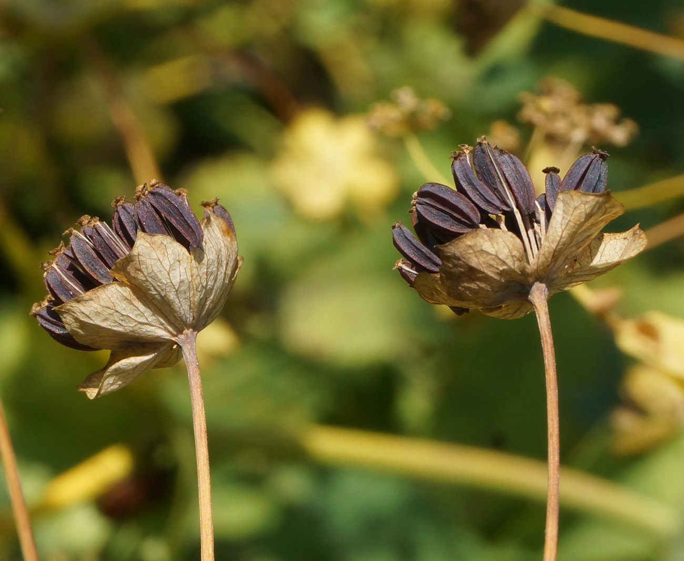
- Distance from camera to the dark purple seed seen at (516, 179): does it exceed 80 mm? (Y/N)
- N.
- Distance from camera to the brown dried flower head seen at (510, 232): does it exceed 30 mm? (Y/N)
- Y.
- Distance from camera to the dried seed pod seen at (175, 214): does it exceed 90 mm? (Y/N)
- N.
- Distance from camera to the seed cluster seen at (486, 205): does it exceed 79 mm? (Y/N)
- N.
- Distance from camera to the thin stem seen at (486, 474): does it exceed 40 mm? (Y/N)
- Y.
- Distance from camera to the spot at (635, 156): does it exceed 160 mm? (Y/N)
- N.
